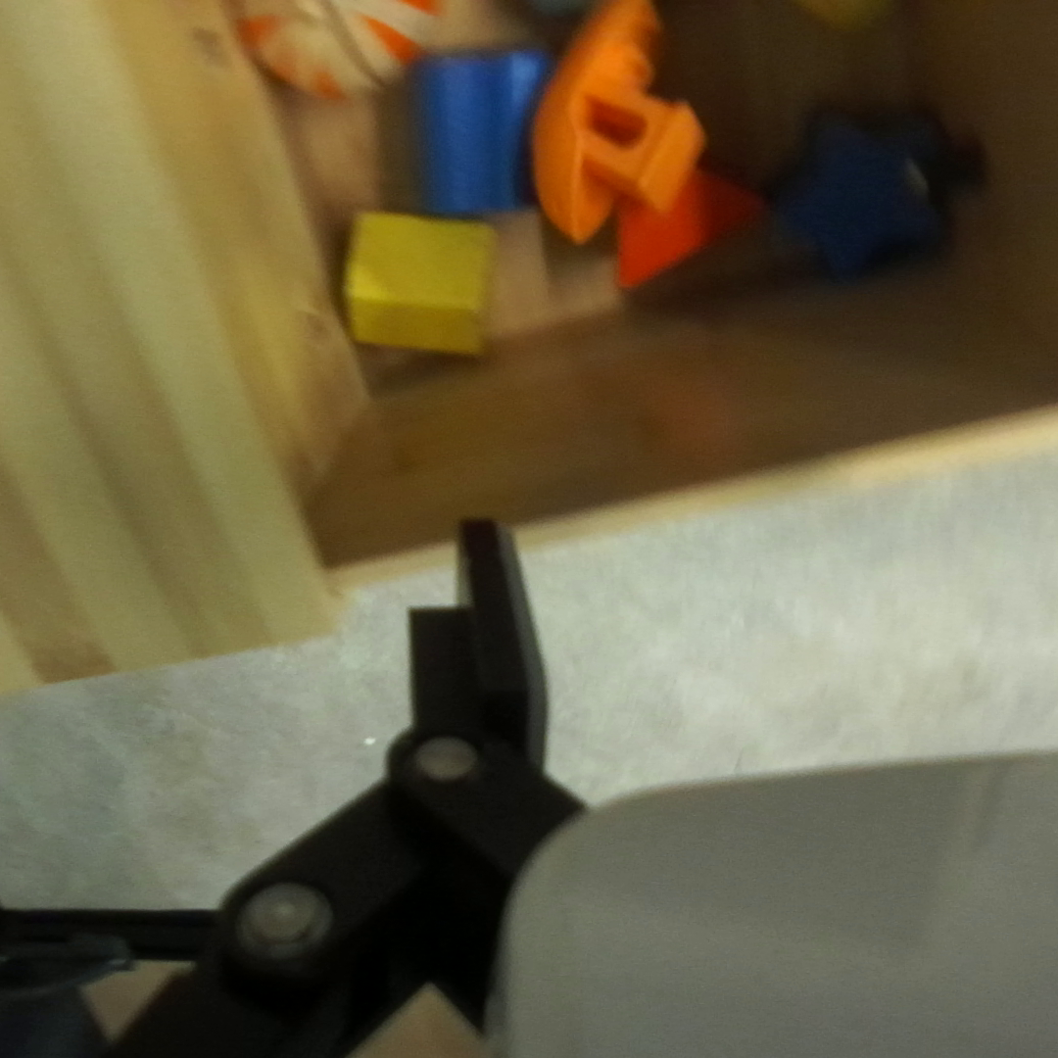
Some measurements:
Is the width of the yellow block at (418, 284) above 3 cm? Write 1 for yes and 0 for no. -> 1
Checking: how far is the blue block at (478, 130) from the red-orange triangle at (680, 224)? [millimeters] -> 63 mm.
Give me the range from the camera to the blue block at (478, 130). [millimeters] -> 280 mm.
